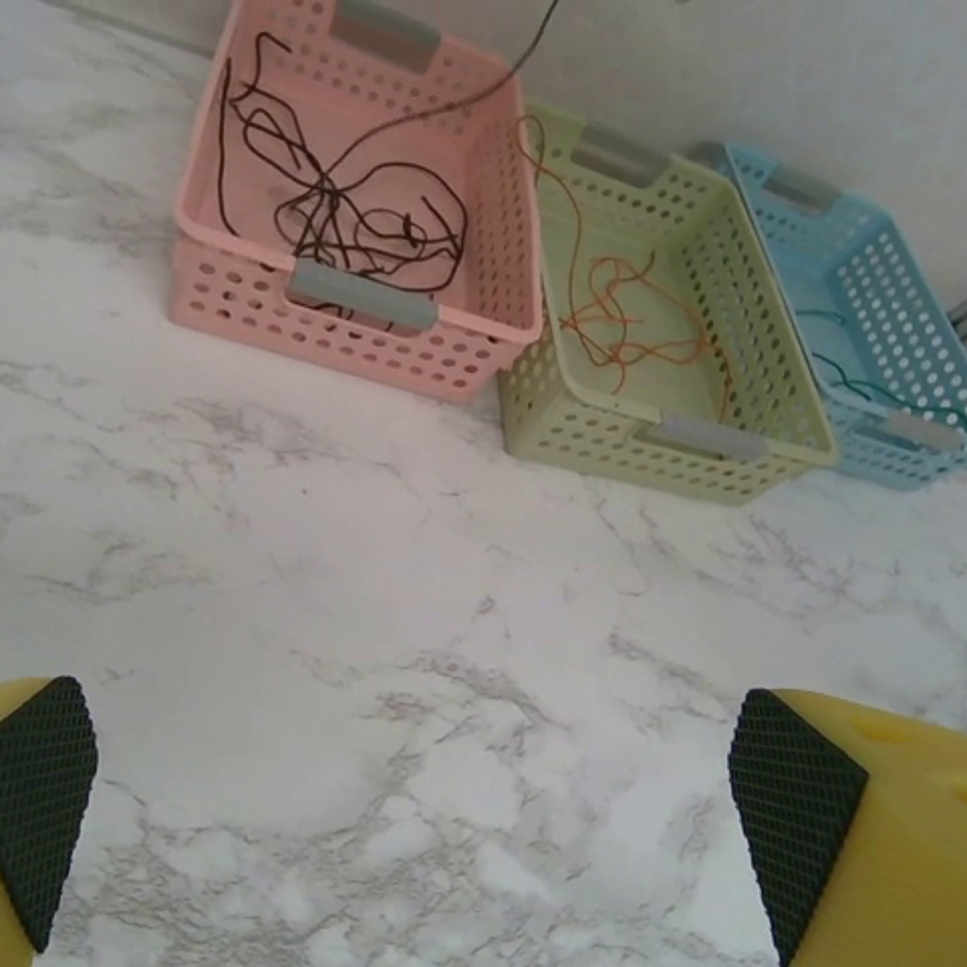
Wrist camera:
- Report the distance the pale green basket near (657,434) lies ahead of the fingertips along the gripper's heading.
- 346 millimetres
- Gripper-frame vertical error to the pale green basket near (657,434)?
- down 126 millimetres
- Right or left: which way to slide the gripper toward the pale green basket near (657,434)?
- right
